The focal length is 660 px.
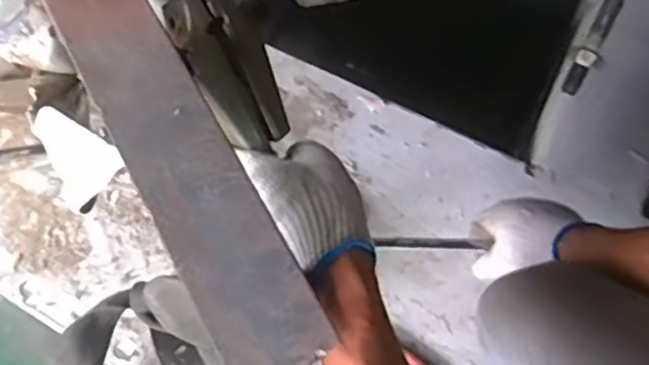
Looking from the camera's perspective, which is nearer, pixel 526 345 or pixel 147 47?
pixel 147 47

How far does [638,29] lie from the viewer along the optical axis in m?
1.08

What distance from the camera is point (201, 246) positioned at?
11.35 inches

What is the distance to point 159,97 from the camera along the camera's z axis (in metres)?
0.31

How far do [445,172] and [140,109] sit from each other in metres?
0.69

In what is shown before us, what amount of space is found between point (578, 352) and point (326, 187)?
270 mm

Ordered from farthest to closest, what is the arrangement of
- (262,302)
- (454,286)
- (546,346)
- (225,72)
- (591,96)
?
(591,96) > (454,286) > (546,346) > (225,72) > (262,302)

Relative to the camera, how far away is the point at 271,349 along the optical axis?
279 mm

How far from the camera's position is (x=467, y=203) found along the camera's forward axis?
928 millimetres

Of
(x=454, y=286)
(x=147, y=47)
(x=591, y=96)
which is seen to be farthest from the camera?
(x=591, y=96)

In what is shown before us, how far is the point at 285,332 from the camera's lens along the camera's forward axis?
28.1 centimetres

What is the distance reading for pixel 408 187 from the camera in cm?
93.1

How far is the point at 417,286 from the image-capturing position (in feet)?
2.88

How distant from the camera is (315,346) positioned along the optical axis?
0.28m

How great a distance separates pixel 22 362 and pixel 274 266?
120.1 cm

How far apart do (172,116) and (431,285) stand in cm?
63.0

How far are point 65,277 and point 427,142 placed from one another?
525 millimetres

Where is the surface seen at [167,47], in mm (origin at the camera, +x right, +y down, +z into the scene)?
(-77, -66, 314)

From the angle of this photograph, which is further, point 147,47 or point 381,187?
point 381,187

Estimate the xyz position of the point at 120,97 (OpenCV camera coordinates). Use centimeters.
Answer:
(-9.8, -4.1, 30.8)

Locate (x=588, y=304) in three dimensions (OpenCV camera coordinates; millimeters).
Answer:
(209, 97, 586)

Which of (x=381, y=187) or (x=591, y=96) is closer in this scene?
(x=381, y=187)

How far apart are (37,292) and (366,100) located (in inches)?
20.62
